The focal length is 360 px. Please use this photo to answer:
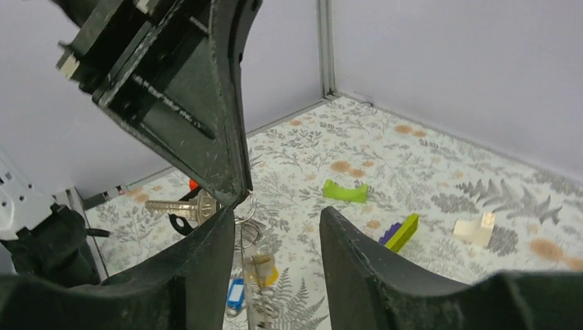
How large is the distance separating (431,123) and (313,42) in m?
0.389

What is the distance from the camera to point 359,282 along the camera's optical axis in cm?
7.8

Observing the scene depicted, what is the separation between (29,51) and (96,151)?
23.1 cm

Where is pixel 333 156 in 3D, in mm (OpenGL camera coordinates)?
(89, 17, -757)

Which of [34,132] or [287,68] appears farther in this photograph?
[287,68]

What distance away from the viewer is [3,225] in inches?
16.11

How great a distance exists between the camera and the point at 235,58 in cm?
18.9

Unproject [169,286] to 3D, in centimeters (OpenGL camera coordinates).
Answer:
(-2.4, -2.4, -6.9)

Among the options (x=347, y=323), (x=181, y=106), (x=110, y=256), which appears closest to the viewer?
(x=347, y=323)

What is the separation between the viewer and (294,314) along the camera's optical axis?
18.14 inches

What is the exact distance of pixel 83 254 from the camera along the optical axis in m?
0.542

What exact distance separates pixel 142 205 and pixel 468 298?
71.9 cm

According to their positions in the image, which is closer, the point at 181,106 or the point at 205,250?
the point at 205,250

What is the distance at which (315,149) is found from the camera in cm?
78.9

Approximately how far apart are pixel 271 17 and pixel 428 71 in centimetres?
39.6

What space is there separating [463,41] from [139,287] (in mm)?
777

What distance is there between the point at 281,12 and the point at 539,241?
728 millimetres

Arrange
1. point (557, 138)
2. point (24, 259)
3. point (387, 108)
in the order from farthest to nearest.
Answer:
1. point (387, 108)
2. point (557, 138)
3. point (24, 259)

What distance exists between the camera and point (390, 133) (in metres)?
0.815

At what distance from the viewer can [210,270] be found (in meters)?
0.100

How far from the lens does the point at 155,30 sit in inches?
6.50

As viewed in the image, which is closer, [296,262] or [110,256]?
[296,262]

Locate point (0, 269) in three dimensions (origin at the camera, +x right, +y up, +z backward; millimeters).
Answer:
(-496, -179, -576)
